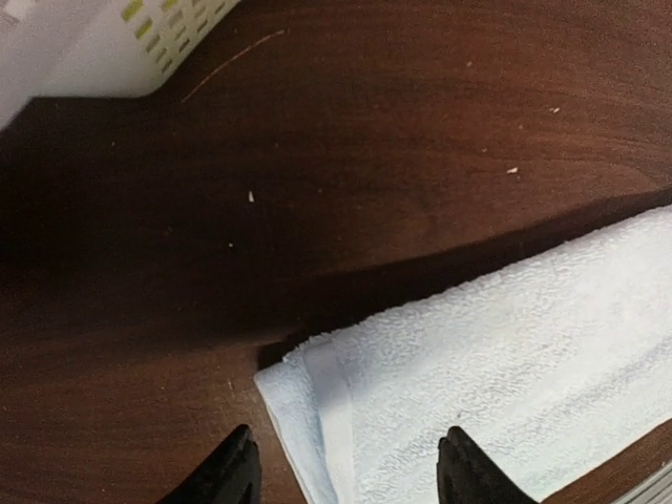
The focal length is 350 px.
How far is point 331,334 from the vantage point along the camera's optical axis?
0.479 ft

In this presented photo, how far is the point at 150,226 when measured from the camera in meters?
0.14

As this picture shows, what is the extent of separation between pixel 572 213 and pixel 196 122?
7.51 inches

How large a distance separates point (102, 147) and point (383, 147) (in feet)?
0.42

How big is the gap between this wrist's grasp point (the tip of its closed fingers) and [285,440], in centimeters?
6.7

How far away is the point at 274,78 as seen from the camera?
0.14 meters

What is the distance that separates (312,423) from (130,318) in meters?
0.10

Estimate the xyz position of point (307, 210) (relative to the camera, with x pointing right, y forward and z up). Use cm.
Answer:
(-1.6, 14.6, 2.2)

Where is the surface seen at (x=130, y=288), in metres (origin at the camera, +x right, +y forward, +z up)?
(-0.097, 0.140, -0.012)

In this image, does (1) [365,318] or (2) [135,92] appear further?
(1) [365,318]

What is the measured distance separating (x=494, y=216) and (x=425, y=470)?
5.12 inches

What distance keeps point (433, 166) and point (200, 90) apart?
4.29 inches

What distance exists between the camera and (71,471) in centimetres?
14.6

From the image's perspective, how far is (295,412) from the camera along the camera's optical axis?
0.468 feet

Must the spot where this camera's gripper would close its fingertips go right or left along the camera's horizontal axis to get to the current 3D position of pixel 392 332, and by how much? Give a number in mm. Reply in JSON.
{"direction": "right", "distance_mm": 18}

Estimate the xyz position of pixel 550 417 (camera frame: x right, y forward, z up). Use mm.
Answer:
(114, 160, -86)

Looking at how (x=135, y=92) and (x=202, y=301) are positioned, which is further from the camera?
(x=202, y=301)

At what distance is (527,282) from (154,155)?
0.18 metres

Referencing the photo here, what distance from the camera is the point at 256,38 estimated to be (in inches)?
5.26

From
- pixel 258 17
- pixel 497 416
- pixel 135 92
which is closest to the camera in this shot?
pixel 135 92

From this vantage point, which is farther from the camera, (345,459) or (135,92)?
(345,459)

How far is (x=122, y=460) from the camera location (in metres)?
0.15

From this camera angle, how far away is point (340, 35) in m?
0.14

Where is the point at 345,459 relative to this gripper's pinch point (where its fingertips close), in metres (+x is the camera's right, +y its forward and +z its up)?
(-0.001, 0.054, -0.038)

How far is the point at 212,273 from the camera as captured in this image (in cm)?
14.4

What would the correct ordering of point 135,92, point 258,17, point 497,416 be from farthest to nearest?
point 497,416, point 258,17, point 135,92

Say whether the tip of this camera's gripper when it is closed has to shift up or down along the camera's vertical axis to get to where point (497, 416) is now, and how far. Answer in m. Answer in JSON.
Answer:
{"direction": "down", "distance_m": 0.024}
